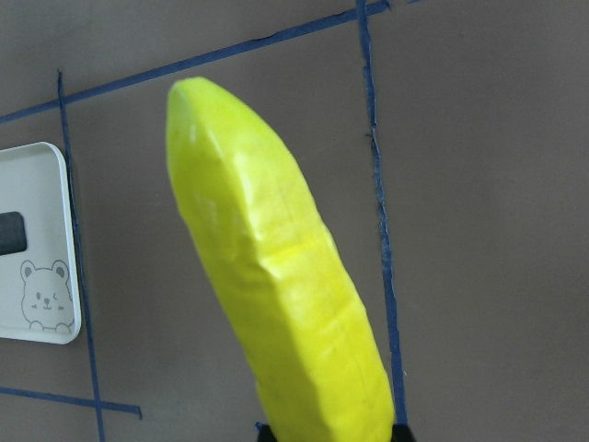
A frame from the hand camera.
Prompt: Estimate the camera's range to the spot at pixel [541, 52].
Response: ~32.6 cm

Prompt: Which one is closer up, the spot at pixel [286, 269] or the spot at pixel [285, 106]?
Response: the spot at pixel [286, 269]

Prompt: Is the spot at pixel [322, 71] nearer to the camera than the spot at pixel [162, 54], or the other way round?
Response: the spot at pixel [322, 71]

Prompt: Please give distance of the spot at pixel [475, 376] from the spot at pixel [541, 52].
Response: ~26.7 cm

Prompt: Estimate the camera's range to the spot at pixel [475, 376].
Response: ~36.2 cm

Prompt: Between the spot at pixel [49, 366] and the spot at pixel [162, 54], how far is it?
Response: ~45.5 cm

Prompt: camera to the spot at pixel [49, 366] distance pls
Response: ~59.8 cm

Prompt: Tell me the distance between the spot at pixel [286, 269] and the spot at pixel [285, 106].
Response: ~32.9 cm

